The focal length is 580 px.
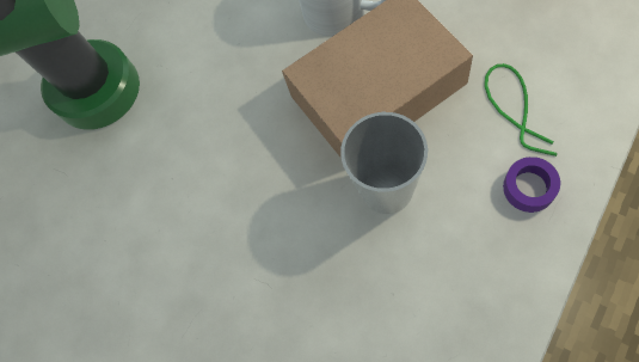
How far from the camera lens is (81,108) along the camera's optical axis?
0.61 metres

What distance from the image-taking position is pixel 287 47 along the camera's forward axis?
643 millimetres

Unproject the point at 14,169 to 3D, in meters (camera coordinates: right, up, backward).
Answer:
(-0.325, 0.013, -0.635)

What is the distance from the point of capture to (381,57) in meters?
0.56

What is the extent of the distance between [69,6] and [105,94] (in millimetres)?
103

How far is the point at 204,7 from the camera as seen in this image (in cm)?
67.8

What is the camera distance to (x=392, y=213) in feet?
1.83

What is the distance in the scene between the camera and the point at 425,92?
54.7 centimetres

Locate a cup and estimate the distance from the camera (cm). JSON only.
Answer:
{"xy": [385, 159], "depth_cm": 55.9}

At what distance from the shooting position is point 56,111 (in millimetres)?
614

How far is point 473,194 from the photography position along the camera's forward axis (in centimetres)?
55.4

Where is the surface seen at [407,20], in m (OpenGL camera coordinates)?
(0.089, 0.159, -0.570)

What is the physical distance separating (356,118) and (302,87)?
0.06 metres
